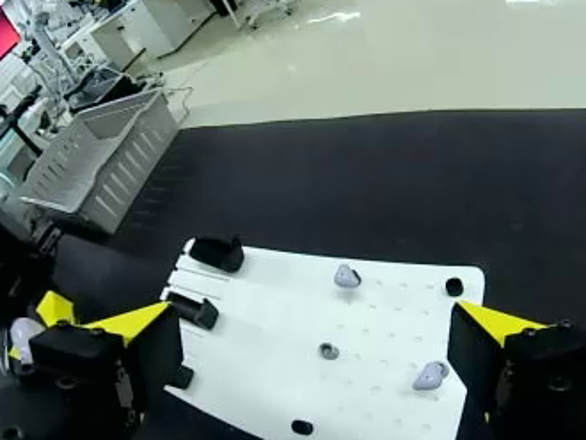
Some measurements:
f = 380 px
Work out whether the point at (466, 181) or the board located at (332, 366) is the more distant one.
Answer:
The more distant is the point at (466, 181).
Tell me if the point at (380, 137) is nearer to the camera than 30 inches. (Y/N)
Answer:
Y
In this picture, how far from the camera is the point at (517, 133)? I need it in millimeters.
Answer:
Roughly 301 millimeters.
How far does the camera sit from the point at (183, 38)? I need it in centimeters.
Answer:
Approximately 366.2 centimeters.
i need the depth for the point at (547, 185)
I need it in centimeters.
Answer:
25.9 centimeters.
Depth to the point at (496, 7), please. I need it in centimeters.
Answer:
Estimated at 170.2 centimeters.
